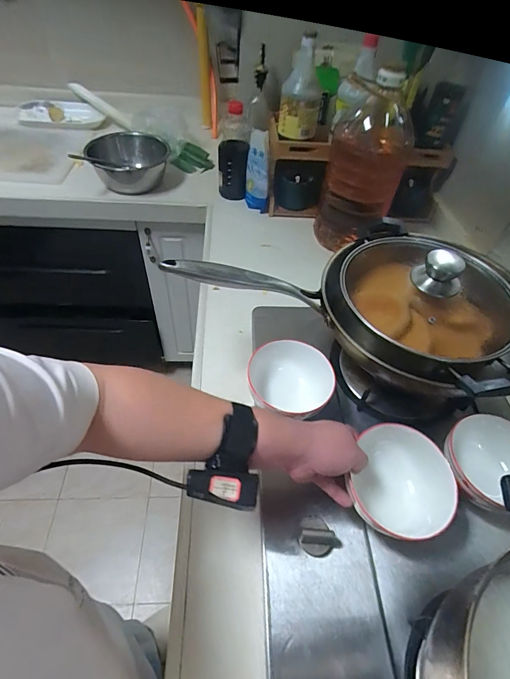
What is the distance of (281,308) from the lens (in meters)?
0.707

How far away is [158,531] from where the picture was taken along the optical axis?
3.673 ft

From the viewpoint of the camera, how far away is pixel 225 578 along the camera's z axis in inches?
16.83

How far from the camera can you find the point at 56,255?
1.001 meters

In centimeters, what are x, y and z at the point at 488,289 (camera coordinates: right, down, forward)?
(33.8, -7.2, 52.6)

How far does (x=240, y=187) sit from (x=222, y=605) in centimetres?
87.9

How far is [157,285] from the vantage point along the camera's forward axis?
1.110 m

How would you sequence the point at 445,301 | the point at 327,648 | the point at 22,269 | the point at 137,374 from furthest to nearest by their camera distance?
the point at 22,269 → the point at 445,301 → the point at 327,648 → the point at 137,374

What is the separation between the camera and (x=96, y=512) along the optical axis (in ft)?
3.649

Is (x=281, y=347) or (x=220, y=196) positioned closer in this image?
(x=281, y=347)

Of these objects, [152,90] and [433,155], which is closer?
[433,155]

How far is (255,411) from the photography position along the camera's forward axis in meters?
0.384

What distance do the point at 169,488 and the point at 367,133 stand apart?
1.110 m

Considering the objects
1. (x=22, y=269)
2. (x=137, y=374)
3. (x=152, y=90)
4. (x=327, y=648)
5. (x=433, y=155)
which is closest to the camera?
(x=137, y=374)

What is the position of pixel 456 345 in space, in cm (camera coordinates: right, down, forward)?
(28.7, 0.8, 51.9)

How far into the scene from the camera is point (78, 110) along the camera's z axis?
1132 millimetres

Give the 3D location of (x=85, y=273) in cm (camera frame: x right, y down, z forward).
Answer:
(-49.3, -19.2, 106.0)

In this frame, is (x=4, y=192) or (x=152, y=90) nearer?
(x=4, y=192)

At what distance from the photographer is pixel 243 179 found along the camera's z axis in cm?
93.0

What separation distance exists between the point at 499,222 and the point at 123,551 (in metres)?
1.275

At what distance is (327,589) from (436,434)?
0.289 metres

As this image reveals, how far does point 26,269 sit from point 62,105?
1.848 ft

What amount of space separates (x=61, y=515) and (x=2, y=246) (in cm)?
78.6
